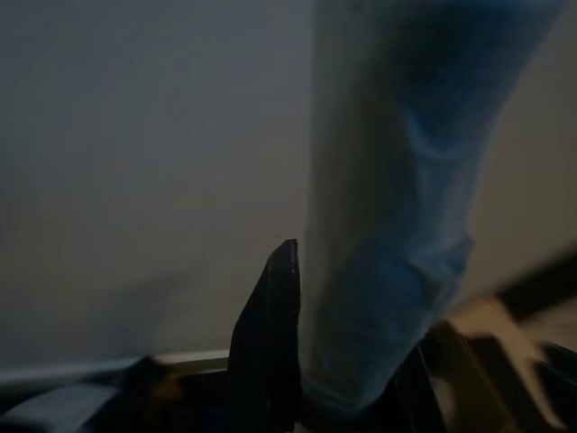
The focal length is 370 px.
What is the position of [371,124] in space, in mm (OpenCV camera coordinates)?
(19, -22, 89)

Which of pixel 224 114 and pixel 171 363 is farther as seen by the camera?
pixel 171 363

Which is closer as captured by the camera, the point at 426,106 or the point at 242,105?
the point at 426,106

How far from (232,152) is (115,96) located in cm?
9.2

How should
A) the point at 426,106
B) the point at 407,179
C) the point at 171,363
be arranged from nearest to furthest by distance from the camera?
1. the point at 407,179
2. the point at 426,106
3. the point at 171,363

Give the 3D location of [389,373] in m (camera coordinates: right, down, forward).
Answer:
(0.017, 0.028, 0.065)

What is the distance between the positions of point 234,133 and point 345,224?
0.758 feet

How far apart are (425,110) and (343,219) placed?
56mm

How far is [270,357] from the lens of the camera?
66 millimetres

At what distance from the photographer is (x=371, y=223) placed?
0.061m

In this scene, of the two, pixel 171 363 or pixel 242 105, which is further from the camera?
pixel 171 363

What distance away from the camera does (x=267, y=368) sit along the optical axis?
64mm

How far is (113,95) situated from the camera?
22.9cm

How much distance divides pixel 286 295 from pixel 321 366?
0.057ft

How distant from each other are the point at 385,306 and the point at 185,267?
0.362 meters

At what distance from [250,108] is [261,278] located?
0.202 m

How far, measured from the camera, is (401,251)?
62 mm

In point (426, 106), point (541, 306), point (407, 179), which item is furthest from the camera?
point (541, 306)

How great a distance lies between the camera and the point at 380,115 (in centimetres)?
9.2

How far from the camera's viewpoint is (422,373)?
0.219 ft

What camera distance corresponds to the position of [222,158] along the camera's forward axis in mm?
294

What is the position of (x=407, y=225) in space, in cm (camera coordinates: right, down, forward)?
(1.9, 0.2, 6.1)

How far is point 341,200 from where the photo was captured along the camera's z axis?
6.9cm
